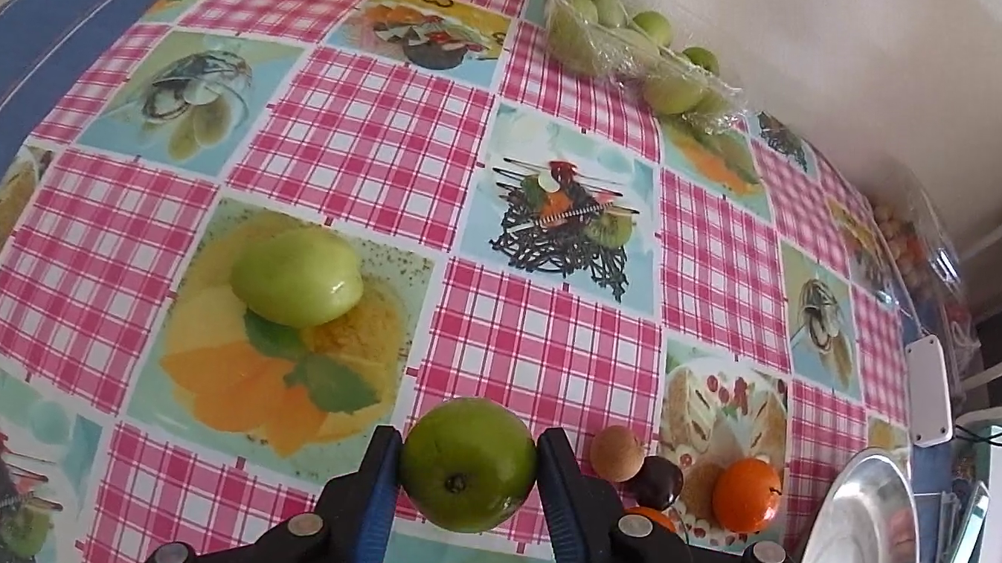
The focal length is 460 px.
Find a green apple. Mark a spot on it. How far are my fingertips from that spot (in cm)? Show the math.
Where the fingertips would meet: pixel (463, 436), depth ≈ 13.1 cm
Green apple: pixel (470, 457), depth ≈ 10.5 cm
Forward = object depth − fingertip depth = 10.5 − 13.1 = -2.6 cm
Right of the fingertips ≈ 0.2 cm
Down from the fingertips ≈ -0.2 cm
Distance = √(forward² + right² + down²) = √((-2.6)² + 0.2² + (-0.2)²) = 2.6 cm
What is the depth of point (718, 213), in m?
0.28
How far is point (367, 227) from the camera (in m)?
0.21
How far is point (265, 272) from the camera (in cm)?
16.0
